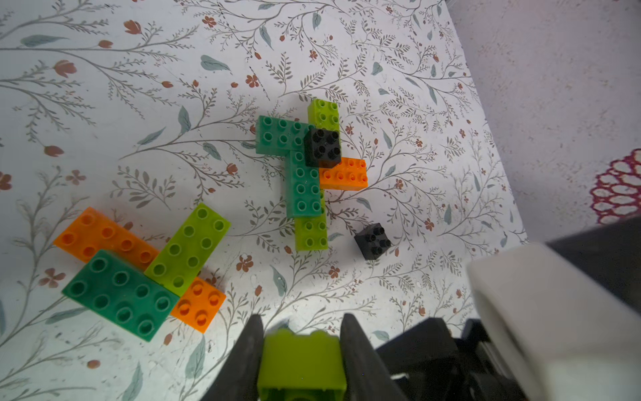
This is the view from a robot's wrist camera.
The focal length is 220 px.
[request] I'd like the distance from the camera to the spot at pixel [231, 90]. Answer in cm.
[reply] 26.5 cm or so.
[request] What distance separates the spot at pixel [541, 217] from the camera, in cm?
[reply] About 48.1 cm.
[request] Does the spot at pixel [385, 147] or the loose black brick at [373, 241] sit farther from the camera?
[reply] the spot at pixel [385, 147]
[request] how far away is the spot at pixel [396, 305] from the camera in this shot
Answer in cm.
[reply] Roughly 29.1 cm from the viewpoint.
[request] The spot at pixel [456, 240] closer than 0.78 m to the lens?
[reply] yep
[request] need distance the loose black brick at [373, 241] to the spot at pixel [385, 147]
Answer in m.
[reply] They're about 0.153 m apart.
